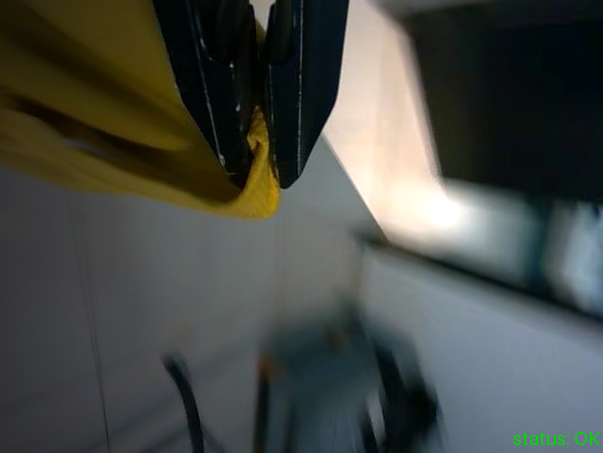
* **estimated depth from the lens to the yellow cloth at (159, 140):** 4.1 inches
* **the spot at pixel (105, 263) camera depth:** 31.5 inches
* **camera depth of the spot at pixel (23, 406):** 31.6 inches
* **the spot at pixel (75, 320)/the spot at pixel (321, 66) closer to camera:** the spot at pixel (321, 66)
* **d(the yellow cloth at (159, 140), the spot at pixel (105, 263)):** 31.3 inches
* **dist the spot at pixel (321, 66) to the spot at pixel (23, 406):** 40.3 inches
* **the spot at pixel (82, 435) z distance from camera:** 33.6 inches
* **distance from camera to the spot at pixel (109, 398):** 33.9 inches
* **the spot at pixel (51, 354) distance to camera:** 31.6 inches
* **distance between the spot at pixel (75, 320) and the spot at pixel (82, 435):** 10.9 inches
